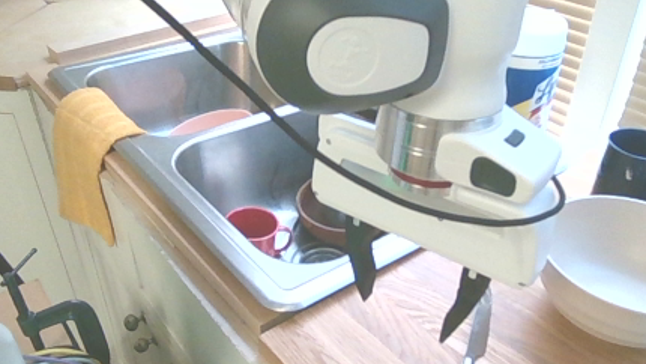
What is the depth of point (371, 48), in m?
0.325
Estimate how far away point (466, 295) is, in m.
0.476
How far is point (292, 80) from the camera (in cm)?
33.4
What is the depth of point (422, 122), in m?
0.388
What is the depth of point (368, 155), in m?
0.461
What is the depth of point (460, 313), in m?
0.488
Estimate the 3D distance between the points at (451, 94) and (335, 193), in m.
0.156
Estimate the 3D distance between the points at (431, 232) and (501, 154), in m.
0.095
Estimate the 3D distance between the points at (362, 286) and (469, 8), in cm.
28.0
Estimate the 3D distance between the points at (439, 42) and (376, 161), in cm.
13.8
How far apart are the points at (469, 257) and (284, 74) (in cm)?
20.7
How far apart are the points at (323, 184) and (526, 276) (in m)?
0.181
